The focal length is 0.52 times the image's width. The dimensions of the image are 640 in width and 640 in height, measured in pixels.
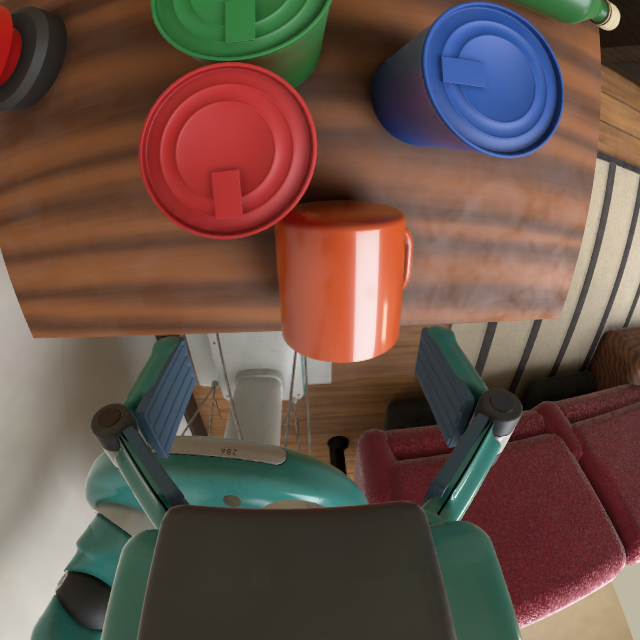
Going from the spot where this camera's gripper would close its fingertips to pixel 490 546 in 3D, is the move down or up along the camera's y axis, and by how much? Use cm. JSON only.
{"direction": "down", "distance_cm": 2.6}

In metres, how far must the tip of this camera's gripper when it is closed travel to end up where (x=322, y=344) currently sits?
0.10

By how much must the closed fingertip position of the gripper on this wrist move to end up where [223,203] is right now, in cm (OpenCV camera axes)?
(-4.0, -7.1, 1.3)

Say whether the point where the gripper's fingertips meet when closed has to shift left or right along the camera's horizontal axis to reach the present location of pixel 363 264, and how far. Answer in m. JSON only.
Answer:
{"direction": "right", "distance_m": 0.034}

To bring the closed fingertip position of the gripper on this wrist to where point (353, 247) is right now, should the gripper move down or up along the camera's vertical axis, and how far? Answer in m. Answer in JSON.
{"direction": "up", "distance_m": 0.059}

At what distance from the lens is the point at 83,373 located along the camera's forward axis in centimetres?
66.6

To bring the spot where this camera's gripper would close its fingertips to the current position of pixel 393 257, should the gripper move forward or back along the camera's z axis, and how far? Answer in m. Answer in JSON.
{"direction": "forward", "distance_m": 0.078}

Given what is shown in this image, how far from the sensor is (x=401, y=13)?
0.18m

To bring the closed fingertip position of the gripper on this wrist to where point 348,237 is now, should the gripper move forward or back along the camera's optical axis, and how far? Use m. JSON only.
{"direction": "forward", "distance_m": 0.059}

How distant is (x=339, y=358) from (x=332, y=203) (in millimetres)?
122

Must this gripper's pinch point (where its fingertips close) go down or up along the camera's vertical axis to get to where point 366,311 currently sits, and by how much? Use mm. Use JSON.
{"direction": "up", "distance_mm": 20}

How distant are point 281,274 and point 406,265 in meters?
0.13

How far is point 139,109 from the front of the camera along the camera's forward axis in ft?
0.71

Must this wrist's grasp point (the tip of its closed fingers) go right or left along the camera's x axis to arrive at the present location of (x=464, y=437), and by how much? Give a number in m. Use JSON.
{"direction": "right", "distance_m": 0.046}

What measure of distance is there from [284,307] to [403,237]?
10.0 cm

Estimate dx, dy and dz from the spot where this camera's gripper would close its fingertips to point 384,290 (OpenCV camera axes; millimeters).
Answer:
(50, -35, 84)

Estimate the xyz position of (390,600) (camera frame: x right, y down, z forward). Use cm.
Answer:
(0.7, 2.7, 2.3)

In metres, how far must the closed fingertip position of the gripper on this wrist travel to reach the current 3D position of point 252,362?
0.96

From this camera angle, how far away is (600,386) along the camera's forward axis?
1327 millimetres

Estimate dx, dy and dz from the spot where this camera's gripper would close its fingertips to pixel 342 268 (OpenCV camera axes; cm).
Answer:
(2.1, -4.7, 6.8)
